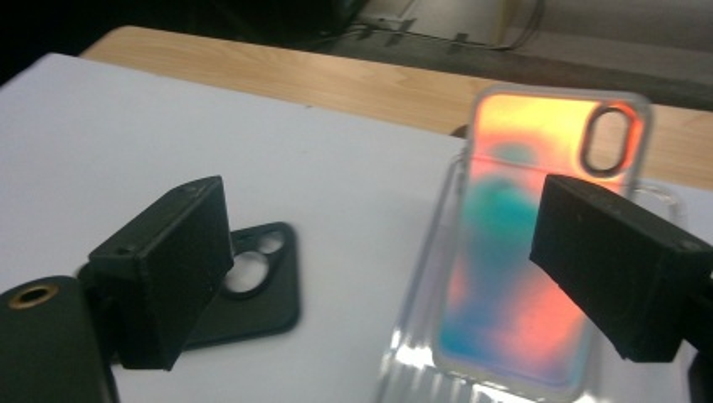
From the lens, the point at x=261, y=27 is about 122.8 centimetres away.
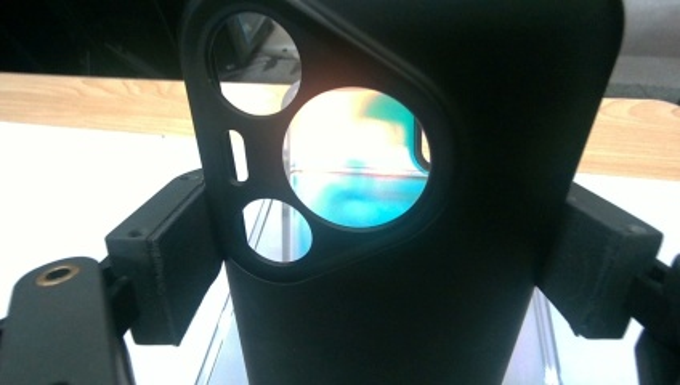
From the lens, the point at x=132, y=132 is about 33.2 centimetres away.
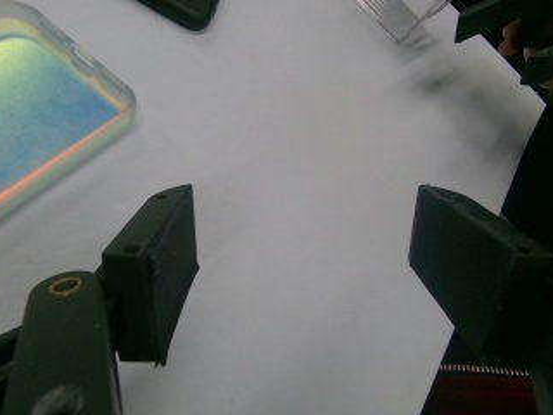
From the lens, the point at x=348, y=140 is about 25.3 centimetres away.
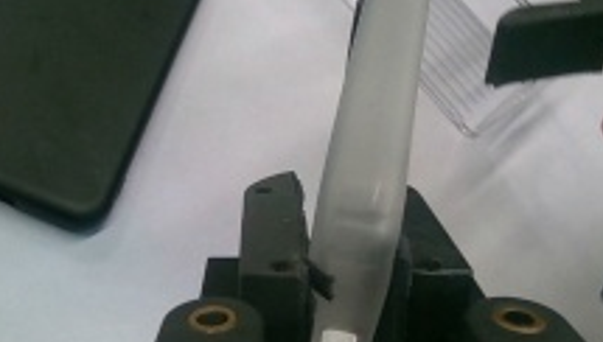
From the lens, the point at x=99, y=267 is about 21.1 centimetres away.
